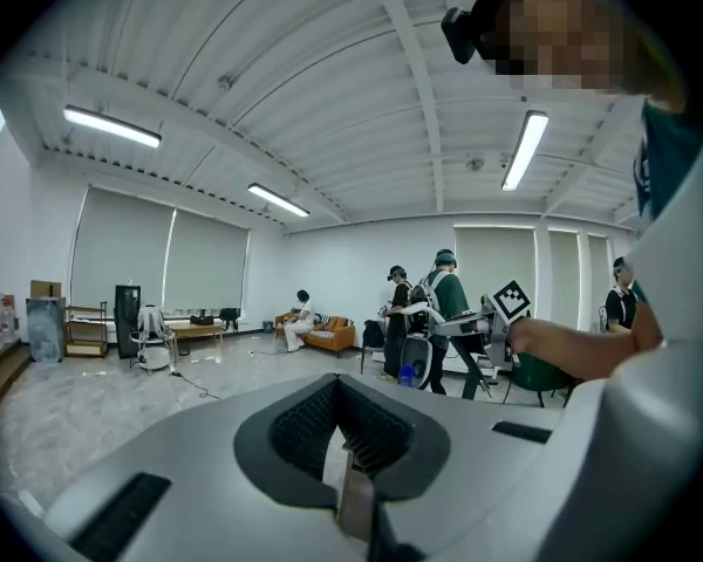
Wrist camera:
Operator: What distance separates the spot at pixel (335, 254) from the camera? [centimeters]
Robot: about 419.7 cm
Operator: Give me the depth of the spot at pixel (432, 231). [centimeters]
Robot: about 328.7 cm
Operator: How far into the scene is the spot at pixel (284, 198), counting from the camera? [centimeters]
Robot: about 260.1 cm
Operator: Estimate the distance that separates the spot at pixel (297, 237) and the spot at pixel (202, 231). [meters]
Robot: about 2.432 m
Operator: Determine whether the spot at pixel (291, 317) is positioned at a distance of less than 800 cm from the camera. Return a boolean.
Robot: true
